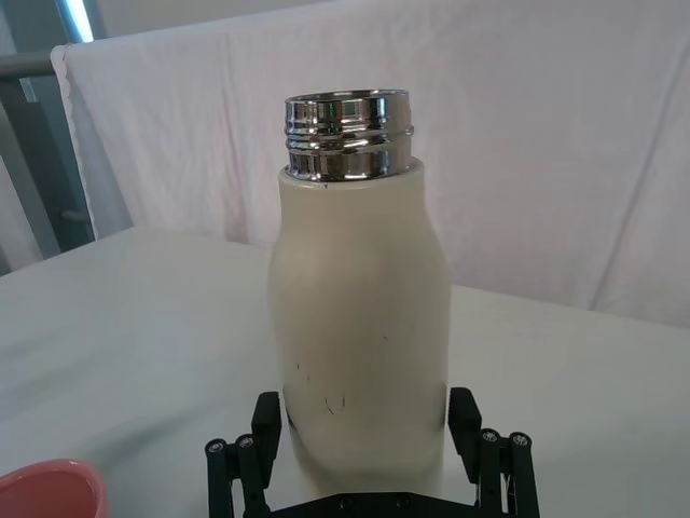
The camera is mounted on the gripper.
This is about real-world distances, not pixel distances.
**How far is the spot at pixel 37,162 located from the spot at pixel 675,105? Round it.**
1.24 meters

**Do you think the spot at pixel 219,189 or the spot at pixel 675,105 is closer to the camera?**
The spot at pixel 675,105

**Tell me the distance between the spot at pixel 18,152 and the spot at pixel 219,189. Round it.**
0.66 meters

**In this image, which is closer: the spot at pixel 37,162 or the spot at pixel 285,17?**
The spot at pixel 285,17

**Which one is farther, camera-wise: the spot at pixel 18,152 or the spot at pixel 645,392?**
The spot at pixel 18,152

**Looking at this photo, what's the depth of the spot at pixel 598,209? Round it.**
0.42 meters

